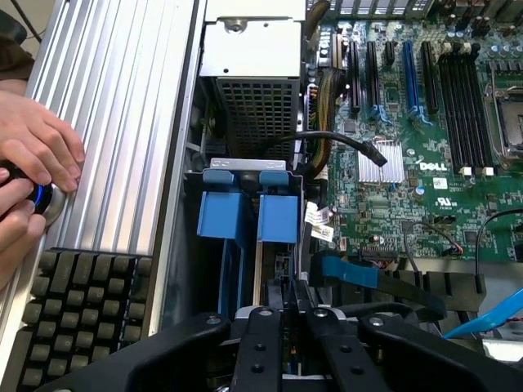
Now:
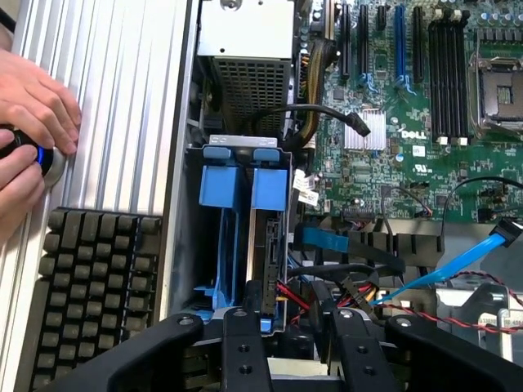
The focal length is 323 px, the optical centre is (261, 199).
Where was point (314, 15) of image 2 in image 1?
[321, 52]
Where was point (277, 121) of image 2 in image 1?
[286, 152]
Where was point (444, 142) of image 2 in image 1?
[468, 173]
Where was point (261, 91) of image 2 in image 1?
[268, 117]
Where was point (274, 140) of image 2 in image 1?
[283, 163]
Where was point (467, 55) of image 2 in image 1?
[481, 86]
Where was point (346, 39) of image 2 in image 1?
[355, 74]
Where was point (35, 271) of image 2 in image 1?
[19, 320]
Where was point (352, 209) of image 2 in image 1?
[371, 247]
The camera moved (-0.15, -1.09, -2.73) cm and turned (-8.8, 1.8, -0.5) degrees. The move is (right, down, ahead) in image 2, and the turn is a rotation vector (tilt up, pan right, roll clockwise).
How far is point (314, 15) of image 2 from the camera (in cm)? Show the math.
Same point in image 1: (321, 52)
Lens distortion: small
Corrected for the turn = (321, 52) rotated by (8.8, -1.8, 0.5) degrees = (317, -11)
Disparity in y = -11 − 15 = -26 px
Pixels from centre = -11 − 199 = -210 px
Depth = (focal length × move down − pixels from centre × move ahead) ÷ disparity = (323 × (-1.09) − (-210) × (-2.73)) ÷ (-26) = (-352.07 − 573.3) ÷ (-26) = -925.37 ÷ (-26) = 35.6 cm
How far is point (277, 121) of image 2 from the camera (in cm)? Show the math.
Same point in image 1: (286, 152)
Lens distortion: small
Corrected for the turn = (286, 152) rotated by (8.8, -1.8, 0.5) degrees = (277, 100)
Disparity in y = 100 − 121 = -21 px
Pixels from centre = 100 − 199 = -99 px
Depth = (focal length × move down − pixels from centre × move ahead) ÷ disparity = (323 × (-1.09) − (-99) × (-2.73)) ÷ (-21) = (-352.07 − 270.27) ÷ (-21) = -622.34 ÷ (-21) = 29.6 cm
